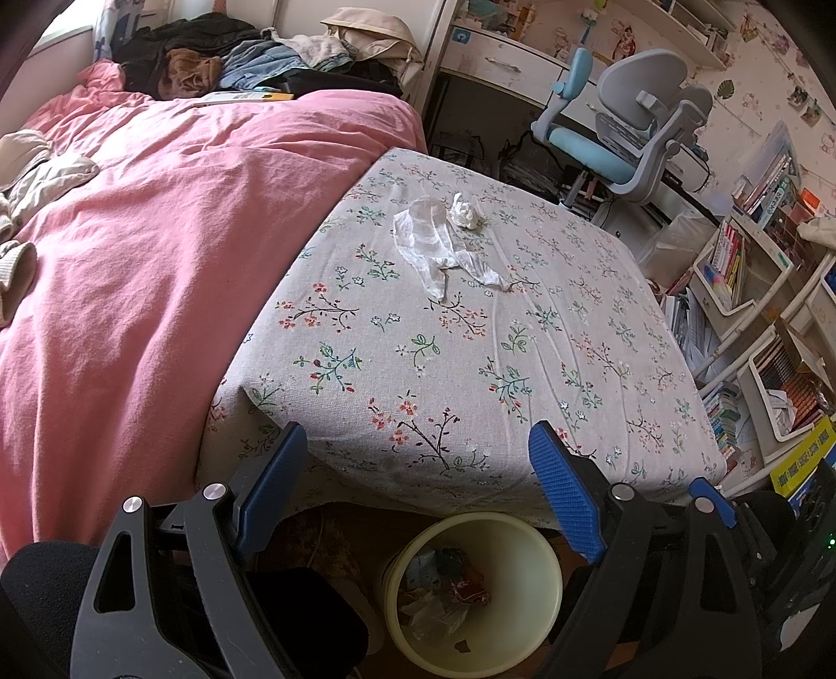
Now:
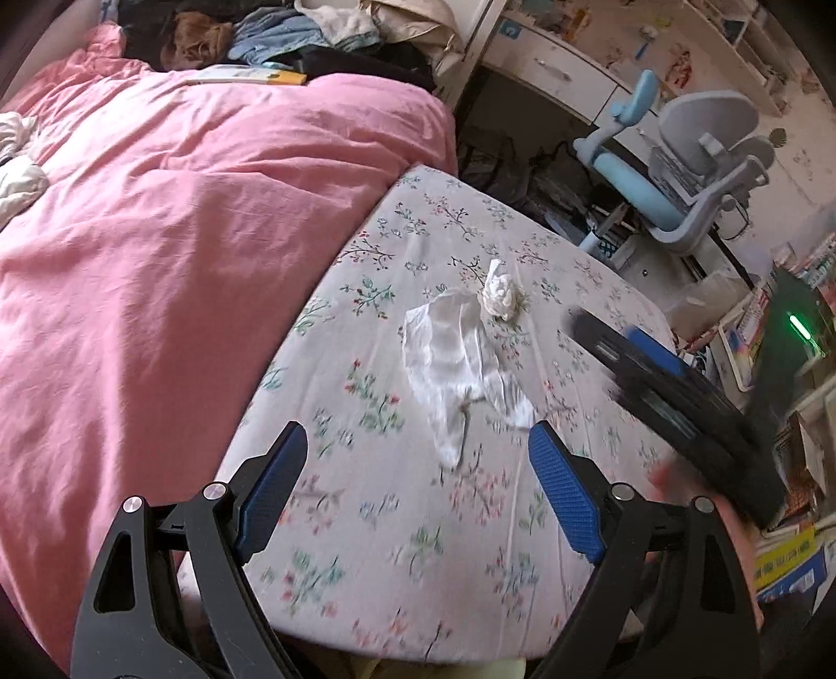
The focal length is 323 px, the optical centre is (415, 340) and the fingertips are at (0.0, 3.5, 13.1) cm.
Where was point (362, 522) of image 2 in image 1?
[373, 327]
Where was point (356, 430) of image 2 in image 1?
[365, 277]
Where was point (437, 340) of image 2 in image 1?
[417, 229]
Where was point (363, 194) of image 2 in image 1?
[355, 164]
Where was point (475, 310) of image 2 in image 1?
[442, 211]
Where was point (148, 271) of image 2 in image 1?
[217, 191]
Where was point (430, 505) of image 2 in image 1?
[424, 321]
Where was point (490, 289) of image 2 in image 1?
[455, 210]
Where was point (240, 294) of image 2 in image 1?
[280, 209]
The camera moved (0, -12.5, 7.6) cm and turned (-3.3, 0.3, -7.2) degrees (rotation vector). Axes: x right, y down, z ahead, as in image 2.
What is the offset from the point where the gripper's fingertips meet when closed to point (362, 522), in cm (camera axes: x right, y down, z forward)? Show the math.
In image 1: (373, 327)
Lens distortion: too large to triangulate
Depth ≈ 15.3 cm
Right of the camera ≈ -2.9 cm
Down from the camera ≈ 9.9 cm
From the fingertips = (right, down, depth) - fingertips = (-2.9, 9.9, 15.3) - (0.0, 3.5, 13.1) = (-2.9, 6.4, 2.2) cm
Would the fingertips close on that exact spot? no
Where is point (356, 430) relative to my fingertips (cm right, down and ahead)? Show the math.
In image 1: (365, 277)
Lens distortion: small
Corrected for the turn = (365, 277) rotated by (3.3, -0.3, 7.2) degrees = (372, 251)
Disparity in y = 251 - 430 = -179 px
Pixels from centre = 251 - 340 = -89 px
Depth = (focal length · move down - pixels from centre · move ahead) / disparity = (323 · (-12.5) - (-89) · 7.6) / (-179) = (-4037.5 - (-676.4)) / (-179) = -3361.1 / (-179) = 18.8 cm
Right of the camera ≈ -3.6 cm
Down from the camera ≈ 5.5 cm
From the fingertips = (right, down, depth) - fingertips = (-3.6, 5.5, 18.8) - (0.0, 3.5, 13.1) = (-3.6, 2.0, 5.7) cm
Would the fingertips close on that exact spot? no
